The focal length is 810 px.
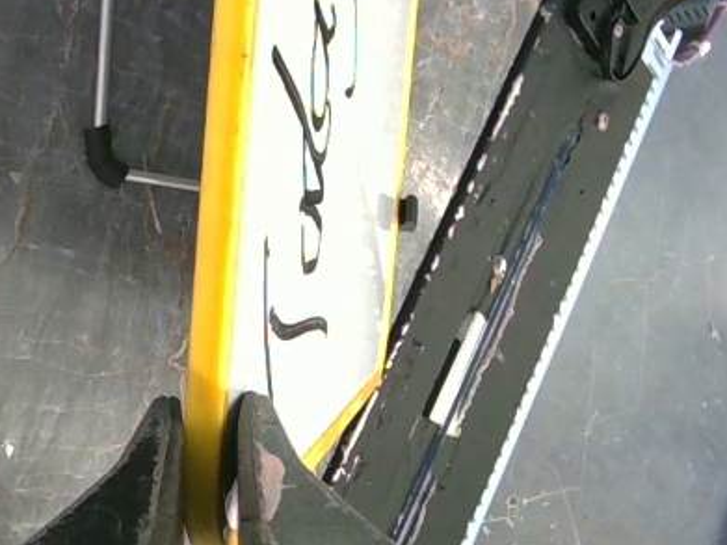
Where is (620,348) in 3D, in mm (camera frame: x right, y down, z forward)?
(172, 53, 590)

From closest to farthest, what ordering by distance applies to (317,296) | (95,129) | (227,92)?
(227,92) → (317,296) → (95,129)

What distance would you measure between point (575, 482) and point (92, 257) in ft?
1.26

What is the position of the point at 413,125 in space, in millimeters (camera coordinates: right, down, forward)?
(24, -77, 437)

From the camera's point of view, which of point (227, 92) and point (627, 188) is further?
point (627, 188)

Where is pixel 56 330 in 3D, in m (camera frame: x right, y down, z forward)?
(-0.122, 0.023, 0.304)

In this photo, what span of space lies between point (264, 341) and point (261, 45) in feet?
0.17

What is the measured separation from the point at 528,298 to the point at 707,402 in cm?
25.6

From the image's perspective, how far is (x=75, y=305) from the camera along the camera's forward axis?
0.31 metres

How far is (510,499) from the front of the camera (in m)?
0.52

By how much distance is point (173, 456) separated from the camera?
4.36 inches

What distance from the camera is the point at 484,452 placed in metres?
0.49

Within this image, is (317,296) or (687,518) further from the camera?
(687,518)

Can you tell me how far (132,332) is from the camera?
328mm

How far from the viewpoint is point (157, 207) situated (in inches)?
13.10

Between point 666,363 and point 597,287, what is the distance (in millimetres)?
115

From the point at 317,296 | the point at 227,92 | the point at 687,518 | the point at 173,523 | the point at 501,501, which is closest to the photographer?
the point at 173,523

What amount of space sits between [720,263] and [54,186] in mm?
548

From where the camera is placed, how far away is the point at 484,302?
1.602ft

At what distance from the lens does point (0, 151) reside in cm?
28.5

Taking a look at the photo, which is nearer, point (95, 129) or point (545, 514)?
point (95, 129)

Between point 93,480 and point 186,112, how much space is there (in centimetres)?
16.1

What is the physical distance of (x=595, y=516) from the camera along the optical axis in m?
0.58
